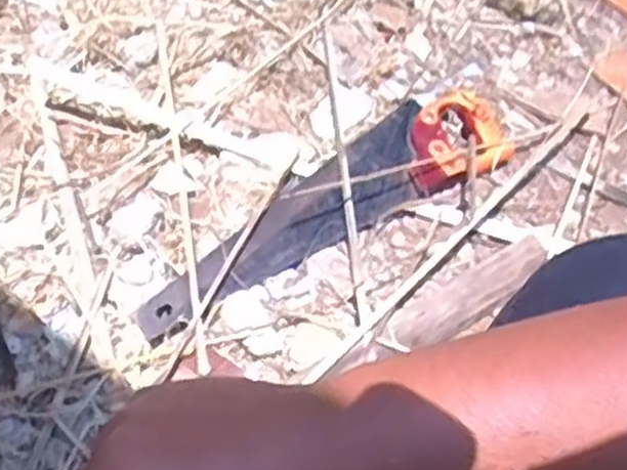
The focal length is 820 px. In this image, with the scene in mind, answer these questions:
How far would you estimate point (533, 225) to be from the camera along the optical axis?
97.9cm

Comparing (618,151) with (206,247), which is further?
(618,151)

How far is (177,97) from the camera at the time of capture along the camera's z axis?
1044 mm

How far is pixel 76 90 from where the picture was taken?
3.363ft

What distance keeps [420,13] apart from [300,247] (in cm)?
46.1

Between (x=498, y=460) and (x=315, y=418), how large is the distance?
0.07m

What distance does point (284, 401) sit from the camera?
0.32 m

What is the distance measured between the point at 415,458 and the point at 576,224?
2.425 feet

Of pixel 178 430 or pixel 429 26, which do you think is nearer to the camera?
pixel 178 430

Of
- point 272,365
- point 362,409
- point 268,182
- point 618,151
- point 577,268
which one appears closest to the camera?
point 362,409

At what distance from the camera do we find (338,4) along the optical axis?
1.16 meters

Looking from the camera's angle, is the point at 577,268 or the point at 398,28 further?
the point at 398,28

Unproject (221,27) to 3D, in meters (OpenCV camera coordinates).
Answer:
(-0.123, -0.280, 1.099)

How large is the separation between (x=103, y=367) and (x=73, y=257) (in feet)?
0.46

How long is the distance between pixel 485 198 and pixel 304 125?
240 millimetres

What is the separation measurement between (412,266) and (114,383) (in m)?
0.33

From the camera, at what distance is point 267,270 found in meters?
0.88

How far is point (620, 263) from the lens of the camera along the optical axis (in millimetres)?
421

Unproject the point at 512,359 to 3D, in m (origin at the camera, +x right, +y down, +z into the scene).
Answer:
(0.075, 0.047, 0.311)

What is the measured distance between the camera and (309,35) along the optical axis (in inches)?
42.89

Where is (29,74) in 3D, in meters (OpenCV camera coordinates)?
(-0.361, -0.204, 1.044)

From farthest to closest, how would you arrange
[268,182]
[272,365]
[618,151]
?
[618,151], [268,182], [272,365]

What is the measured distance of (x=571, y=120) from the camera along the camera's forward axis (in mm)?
1062
